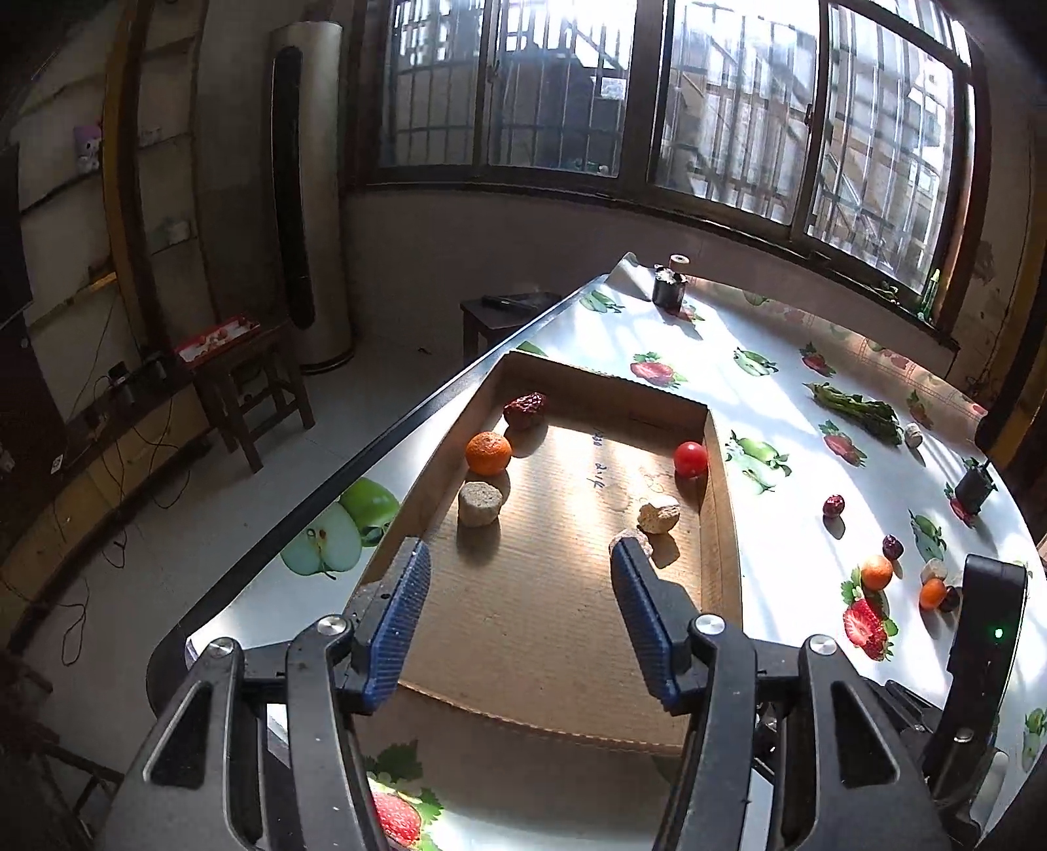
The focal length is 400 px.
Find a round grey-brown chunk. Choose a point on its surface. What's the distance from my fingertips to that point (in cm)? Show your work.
Where the fingertips would meet: at (520, 545), depth ≈ 13.1 cm
Round grey-brown chunk: at (478, 497), depth ≈ 26.3 cm
Ahead = object depth − fingertip depth = 26.3 − 13.1 = 13.2 cm
Right of the fingertips ≈ -2.8 cm
Down from the fingertips ≈ 0.3 cm
Straight-line distance = √(ahead² + right² + down²) = √(13.2² + (-2.8)² + 0.3²) = 13.5 cm
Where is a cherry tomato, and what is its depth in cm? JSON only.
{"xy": [688, 459], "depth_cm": 31.2}
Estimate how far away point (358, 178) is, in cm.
154.8
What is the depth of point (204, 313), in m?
1.285
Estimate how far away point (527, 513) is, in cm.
28.2
